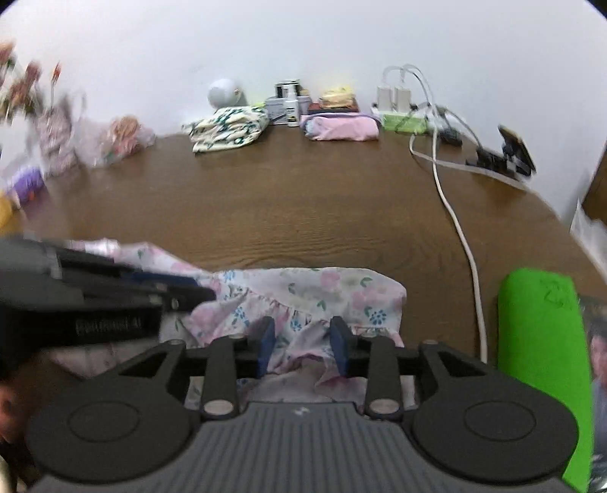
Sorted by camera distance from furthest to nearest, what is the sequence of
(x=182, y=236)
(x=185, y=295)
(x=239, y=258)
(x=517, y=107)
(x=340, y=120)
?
(x=517, y=107) > (x=340, y=120) > (x=182, y=236) > (x=239, y=258) > (x=185, y=295)

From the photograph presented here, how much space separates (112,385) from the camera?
0.054 m

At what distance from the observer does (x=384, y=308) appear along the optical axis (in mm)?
139

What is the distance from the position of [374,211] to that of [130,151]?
0.656m

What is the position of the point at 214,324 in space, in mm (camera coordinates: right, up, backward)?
(-51, -37, -152)

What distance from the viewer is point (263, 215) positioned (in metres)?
0.284

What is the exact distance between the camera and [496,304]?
17.1cm

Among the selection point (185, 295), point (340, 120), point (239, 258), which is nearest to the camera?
point (185, 295)

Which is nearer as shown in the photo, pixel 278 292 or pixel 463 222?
pixel 278 292

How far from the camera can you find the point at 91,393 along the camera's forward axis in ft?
0.159

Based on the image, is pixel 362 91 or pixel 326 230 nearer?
pixel 326 230

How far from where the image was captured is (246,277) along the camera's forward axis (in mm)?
177

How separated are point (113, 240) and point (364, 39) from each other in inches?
25.91

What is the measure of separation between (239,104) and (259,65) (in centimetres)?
11.5

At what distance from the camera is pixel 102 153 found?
57.3 cm

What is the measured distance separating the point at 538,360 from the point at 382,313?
0.095 m

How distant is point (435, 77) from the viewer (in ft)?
1.761

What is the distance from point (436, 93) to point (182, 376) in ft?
2.476

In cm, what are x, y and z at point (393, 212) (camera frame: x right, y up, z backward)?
(8.9, 4.6, -27.2)

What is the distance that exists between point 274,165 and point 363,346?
1.140 ft

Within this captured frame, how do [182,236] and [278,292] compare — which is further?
[182,236]

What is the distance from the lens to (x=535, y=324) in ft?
0.397

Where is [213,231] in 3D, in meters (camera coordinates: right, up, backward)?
(-0.090, 0.026, -0.269)
